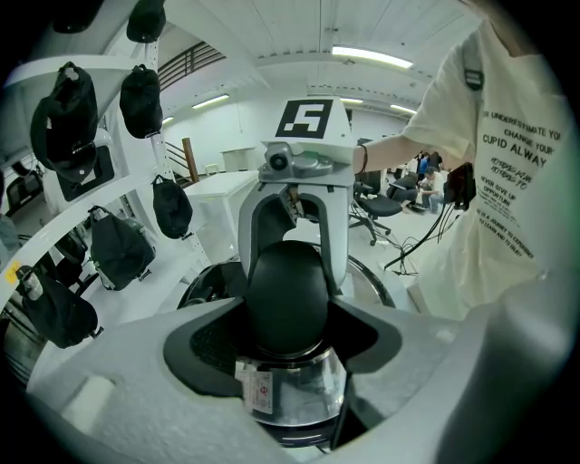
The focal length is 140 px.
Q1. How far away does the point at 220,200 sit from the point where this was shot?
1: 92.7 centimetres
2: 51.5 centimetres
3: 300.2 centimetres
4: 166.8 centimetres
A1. 1

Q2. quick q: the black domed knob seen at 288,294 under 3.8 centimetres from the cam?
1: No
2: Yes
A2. 1

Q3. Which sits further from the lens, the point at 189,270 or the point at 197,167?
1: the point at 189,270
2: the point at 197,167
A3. 2

